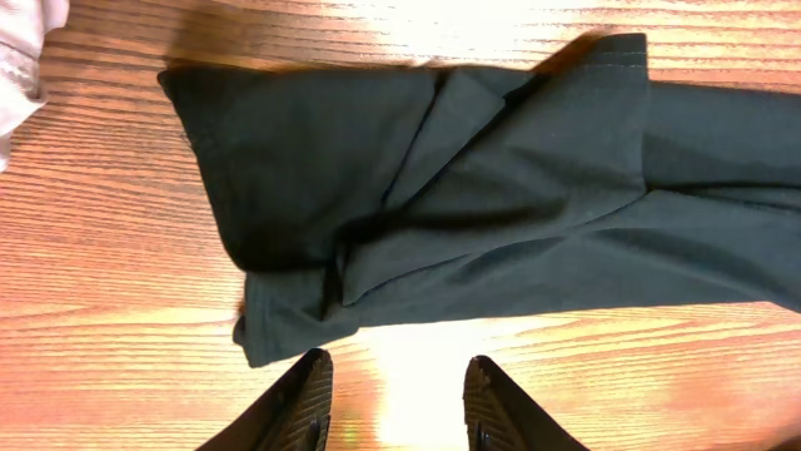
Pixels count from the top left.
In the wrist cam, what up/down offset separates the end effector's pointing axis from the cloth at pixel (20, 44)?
2.7 inches up
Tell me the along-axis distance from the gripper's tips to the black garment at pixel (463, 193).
6.0 inches
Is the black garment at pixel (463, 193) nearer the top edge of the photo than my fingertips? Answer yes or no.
yes
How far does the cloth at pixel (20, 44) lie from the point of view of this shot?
5.0 inches
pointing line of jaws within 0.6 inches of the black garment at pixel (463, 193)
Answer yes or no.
no
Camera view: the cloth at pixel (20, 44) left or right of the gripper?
left
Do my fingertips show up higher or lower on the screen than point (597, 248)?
lower
